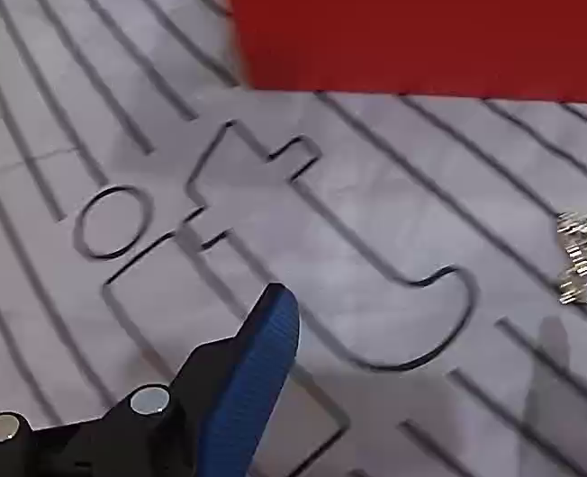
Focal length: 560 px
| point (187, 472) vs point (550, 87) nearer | Point (187, 472) |
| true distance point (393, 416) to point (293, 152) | 0.084 meters |
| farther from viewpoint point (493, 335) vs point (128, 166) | Point (128, 166) |
